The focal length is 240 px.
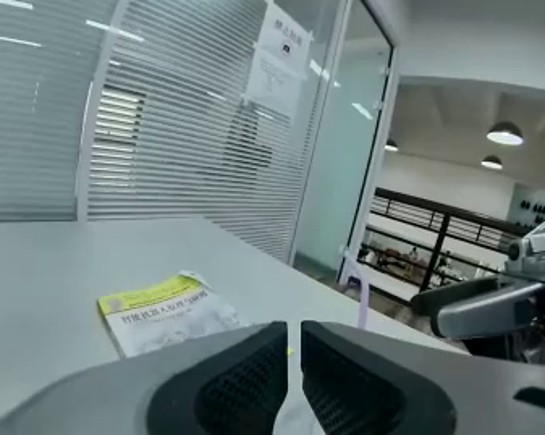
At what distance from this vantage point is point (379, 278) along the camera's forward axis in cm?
255.1

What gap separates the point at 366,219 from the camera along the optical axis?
2.245 m

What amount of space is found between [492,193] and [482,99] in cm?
253.6

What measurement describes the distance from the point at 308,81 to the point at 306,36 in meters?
0.237

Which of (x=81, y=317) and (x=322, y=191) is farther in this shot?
(x=322, y=191)

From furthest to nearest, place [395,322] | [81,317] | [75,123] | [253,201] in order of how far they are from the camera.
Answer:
[253,201], [75,123], [395,322], [81,317]

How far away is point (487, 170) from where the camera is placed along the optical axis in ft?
16.357

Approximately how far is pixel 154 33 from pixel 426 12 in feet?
8.895

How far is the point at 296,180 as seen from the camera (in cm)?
136.1

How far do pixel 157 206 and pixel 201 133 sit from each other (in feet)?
1.022

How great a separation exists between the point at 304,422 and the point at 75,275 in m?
0.472

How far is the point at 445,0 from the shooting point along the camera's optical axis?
5.181 ft

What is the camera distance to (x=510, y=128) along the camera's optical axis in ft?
7.773

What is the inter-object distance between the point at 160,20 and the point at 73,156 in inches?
19.86

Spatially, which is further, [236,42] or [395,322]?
[236,42]

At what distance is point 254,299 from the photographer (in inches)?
19.27

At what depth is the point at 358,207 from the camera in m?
2.205

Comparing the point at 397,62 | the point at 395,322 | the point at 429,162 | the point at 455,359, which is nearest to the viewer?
the point at 455,359

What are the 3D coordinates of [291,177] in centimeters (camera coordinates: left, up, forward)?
(-10.6, 22.4, 132.8)

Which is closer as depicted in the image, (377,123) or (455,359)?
(455,359)

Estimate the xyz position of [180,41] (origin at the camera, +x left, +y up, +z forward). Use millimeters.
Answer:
(323, 591, 691)

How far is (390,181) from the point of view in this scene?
641.2cm

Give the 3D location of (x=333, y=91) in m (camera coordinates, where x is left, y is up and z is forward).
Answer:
(-0.390, 0.818, 1.426)
